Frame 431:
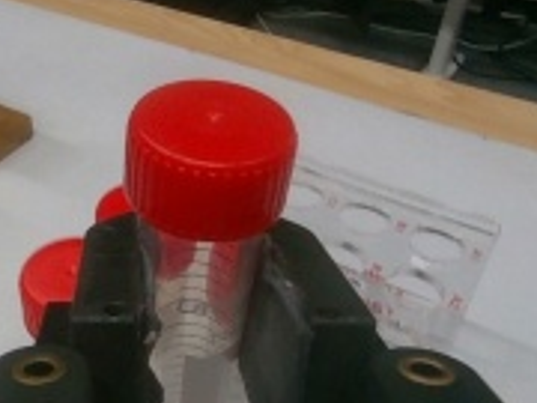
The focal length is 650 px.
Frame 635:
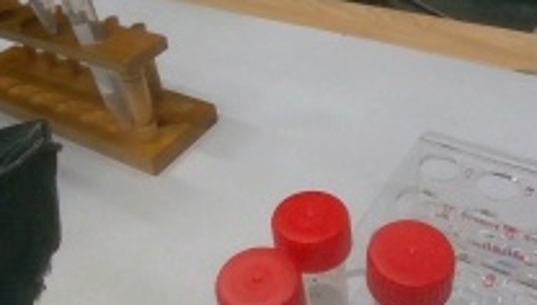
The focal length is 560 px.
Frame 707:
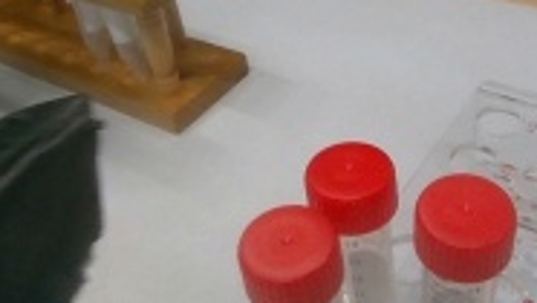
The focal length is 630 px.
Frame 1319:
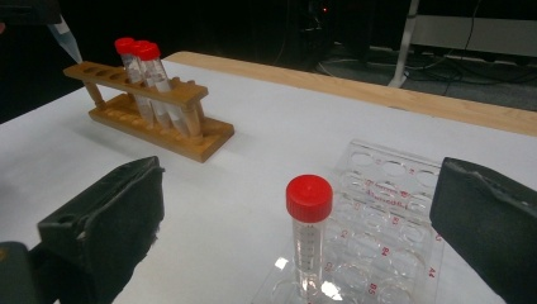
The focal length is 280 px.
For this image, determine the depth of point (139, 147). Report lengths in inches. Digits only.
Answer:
14.7
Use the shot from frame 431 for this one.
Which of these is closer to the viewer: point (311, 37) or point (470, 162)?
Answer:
point (470, 162)
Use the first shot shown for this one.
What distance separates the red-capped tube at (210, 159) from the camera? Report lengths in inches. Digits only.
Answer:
2.5
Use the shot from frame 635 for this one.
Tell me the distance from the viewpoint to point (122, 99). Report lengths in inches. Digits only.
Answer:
14.5
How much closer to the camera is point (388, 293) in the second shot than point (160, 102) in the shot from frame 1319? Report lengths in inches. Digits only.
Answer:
7.9
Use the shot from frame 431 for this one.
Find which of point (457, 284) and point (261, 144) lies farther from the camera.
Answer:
point (457, 284)
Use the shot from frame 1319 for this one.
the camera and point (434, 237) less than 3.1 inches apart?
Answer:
no
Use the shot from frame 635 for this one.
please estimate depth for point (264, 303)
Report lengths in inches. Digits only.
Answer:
5.1
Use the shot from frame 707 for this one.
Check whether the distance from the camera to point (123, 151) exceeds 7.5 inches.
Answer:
yes
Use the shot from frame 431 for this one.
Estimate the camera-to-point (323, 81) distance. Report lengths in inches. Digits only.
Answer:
19.5
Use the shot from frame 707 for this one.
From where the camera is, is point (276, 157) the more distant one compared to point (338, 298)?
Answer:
yes
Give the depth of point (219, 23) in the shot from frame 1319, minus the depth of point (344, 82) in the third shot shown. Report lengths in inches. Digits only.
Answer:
48.2
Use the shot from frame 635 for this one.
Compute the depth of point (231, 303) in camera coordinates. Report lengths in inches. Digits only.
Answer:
5.2
